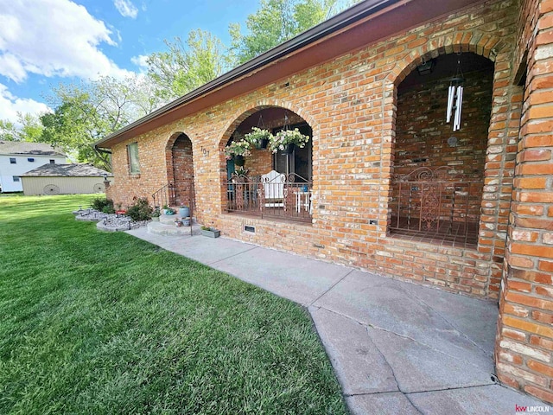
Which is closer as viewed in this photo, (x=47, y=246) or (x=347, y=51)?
(x=347, y=51)

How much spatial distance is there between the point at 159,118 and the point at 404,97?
595 cm

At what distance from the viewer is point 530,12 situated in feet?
4.95

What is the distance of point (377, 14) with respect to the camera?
2.34 metres

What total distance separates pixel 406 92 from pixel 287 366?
5125 mm

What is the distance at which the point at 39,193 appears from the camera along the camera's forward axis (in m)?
22.9

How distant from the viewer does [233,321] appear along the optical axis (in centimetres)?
206

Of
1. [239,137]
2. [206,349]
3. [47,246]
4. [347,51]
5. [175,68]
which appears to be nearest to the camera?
[206,349]

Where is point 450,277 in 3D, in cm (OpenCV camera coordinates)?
(201, 81, 256)

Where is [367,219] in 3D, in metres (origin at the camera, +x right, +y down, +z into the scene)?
(1.27, 0.16, 3.08)

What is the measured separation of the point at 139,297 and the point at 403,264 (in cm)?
321

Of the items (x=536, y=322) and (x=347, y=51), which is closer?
(x=536, y=322)

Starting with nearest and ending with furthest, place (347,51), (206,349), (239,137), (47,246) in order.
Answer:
1. (206,349)
2. (347,51)
3. (47,246)
4. (239,137)

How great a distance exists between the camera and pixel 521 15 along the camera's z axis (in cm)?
188

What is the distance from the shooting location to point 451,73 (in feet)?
12.3

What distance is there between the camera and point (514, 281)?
1328 millimetres

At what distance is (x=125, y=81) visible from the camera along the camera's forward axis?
19969 millimetres

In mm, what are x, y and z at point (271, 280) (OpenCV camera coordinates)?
(-63, 971, 2955)

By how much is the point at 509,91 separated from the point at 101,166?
3700 cm

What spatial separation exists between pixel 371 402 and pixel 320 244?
2.36 m

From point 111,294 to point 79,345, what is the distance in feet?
2.92

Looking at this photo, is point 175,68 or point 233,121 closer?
point 233,121

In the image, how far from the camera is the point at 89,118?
20.9 meters
